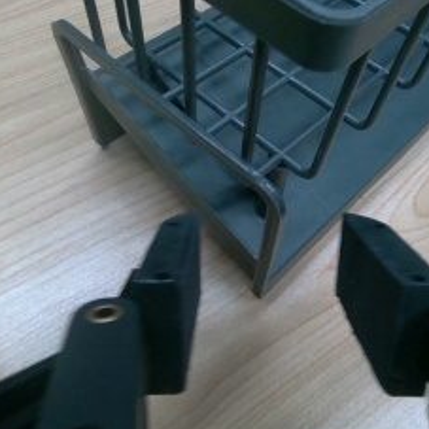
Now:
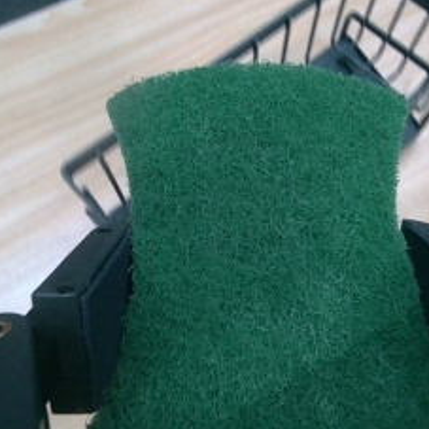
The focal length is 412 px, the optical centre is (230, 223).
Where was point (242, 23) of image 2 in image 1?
out of view
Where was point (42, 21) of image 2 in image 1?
out of view
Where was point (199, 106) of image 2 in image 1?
out of view
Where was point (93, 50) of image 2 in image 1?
out of view
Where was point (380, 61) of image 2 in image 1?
out of view
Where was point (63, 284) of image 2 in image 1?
on the gripper
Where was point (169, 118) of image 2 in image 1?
out of view
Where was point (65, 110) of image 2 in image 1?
out of view
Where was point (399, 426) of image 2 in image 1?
on the gripper
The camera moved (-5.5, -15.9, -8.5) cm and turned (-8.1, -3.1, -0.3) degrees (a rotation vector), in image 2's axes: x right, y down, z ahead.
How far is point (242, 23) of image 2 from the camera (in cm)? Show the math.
Same point in image 1: out of view, so can't triangulate
Depth by eye ≈ 36.6 cm
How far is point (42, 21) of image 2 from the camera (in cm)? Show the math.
Same point in image 1: out of view, so can't triangulate
Depth by eye ≈ 36.2 cm
